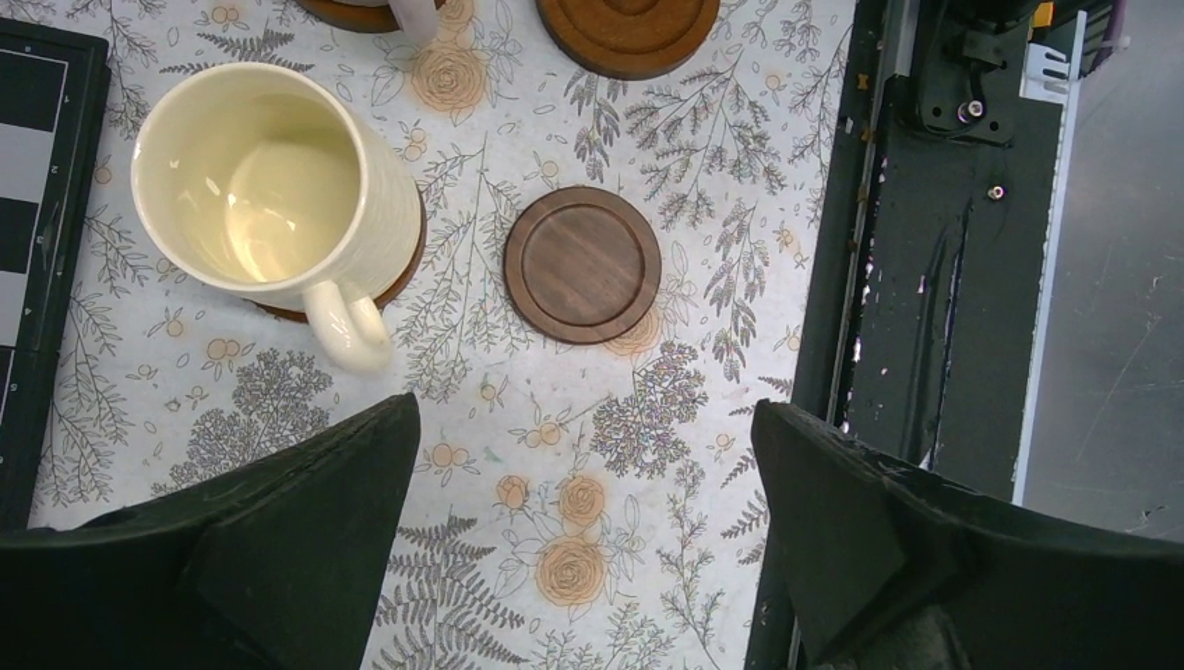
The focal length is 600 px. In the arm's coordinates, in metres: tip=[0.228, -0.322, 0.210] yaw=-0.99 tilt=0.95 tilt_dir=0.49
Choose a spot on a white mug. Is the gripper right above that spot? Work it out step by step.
White mug: at (277, 196)
Spot straight below the gripper: (546, 398)
Offset right in the image: about -0.142 m
Offset up in the image: about 0.105 m
Image right, in the arm's axes = (cos(yaw), sin(yaw)) = (cos(-0.99), sin(-0.99)) = (0.549, -0.836)
Image up, in the arm's axes = (-sin(yaw), cos(yaw)) = (0.836, 0.549)
Move = offset right * image right + offset up * image up = -0.142 * (0.549, -0.836) + 0.105 * (0.836, 0.549) = (0.010, 0.176) m
Target = tip + move = (0.228, -0.322) + (0.010, 0.176) = (0.238, -0.146) m
Distance to move = sqrt(0.010^2 + 0.176^2) = 0.176 m
Lined up (within 0.02 m)? 0.176 >= 0.02, so no
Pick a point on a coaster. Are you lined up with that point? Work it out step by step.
Coaster: at (581, 244)
Spot straight below the gripper: (546, 398)
Offset right in the image: about 0.019 m
Offset up in the image: about 0.087 m
Image right, in the arm's axes = (cos(yaw), sin(yaw)) = (cos(-0.99), sin(-0.99)) = (0.549, -0.836)
Image up, in the arm's axes = (-sin(yaw), cos(yaw)) = (0.836, 0.549)
Move = offset right * image right + offset up * image up = 0.019 * (0.549, -0.836) + 0.087 * (0.836, 0.549) = (0.083, 0.032) m
Target = tip + move = (0.228, -0.322) + (0.083, 0.032) = (0.311, -0.290) m
Distance to move = sqrt(0.083^2 + 0.032^2) = 0.089 m
Lined up (within 0.02 m)? 0.089 >= 0.02, so no
